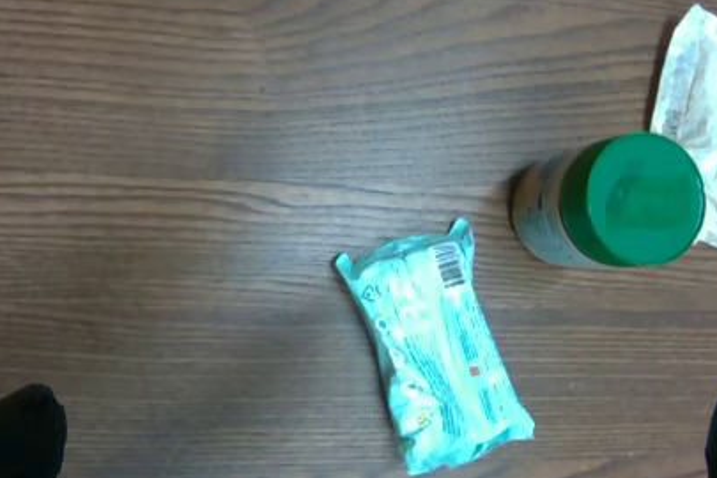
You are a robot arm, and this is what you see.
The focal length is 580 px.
### What would the coordinates of the teal packet be in the camera's reference frame (x right, y down, z forward), in centimetres?
(4.9, 10.4, 30.9)

### where is the barcode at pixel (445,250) relative to the camera? answer as x, y, z in centimetres, using x right, y down, z forward.
(4.3, 1.9, 32.1)

### Output the position of the green-lidded jar relative to the camera: x, y, z in centimetres, axes x right, y down, z forward.
(11.6, -0.6, 27.3)

